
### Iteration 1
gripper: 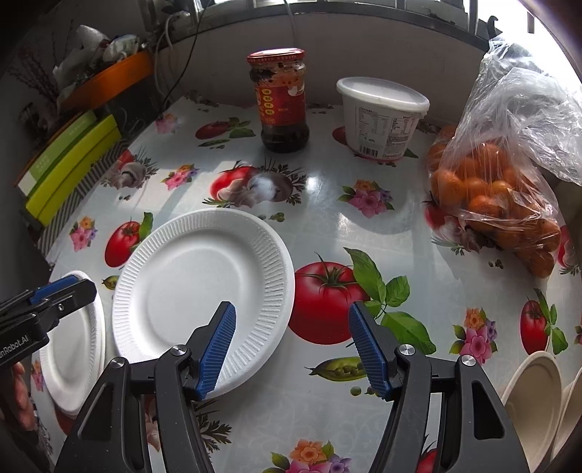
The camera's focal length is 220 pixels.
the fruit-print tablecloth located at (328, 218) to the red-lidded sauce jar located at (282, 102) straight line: 14.4 cm

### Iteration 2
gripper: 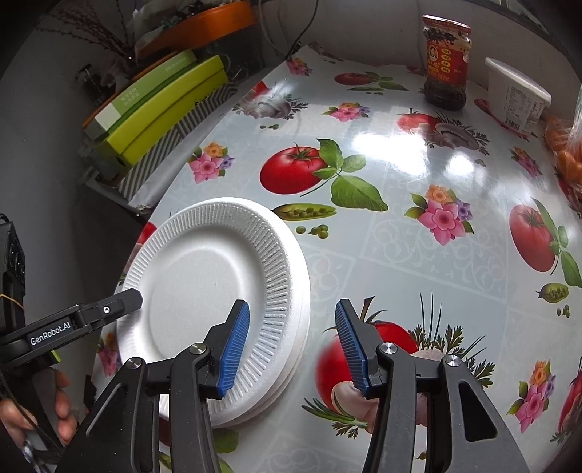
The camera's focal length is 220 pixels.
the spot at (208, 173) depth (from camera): 23.4 cm
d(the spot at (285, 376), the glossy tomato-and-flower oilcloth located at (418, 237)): 12.8 cm

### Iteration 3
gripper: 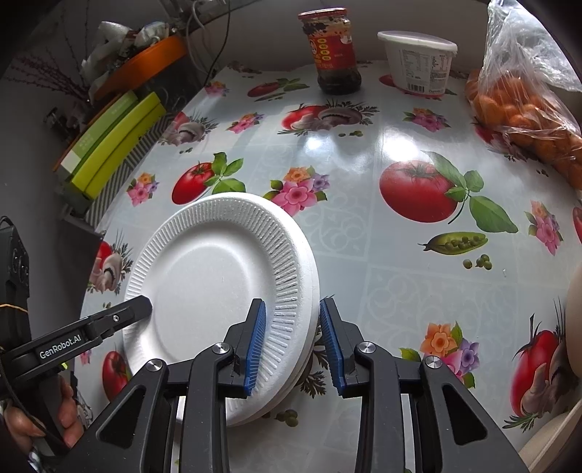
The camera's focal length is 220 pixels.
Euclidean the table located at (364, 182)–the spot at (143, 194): 29.7 cm
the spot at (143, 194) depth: 27.1 cm
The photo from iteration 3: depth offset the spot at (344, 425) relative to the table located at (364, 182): -7.6 cm
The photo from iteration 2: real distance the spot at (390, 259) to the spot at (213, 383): 12.9 cm
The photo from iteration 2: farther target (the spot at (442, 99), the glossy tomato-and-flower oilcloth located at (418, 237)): the spot at (442, 99)
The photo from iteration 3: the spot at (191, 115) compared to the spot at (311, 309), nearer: the spot at (311, 309)
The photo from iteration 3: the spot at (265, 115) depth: 28.1 cm
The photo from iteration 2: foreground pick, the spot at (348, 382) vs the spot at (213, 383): the spot at (213, 383)
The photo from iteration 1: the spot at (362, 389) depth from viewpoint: 12.7 cm
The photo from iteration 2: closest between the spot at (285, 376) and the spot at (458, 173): the spot at (285, 376)
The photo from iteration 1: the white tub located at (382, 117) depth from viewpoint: 19.8 cm
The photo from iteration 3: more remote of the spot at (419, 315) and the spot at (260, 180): the spot at (260, 180)
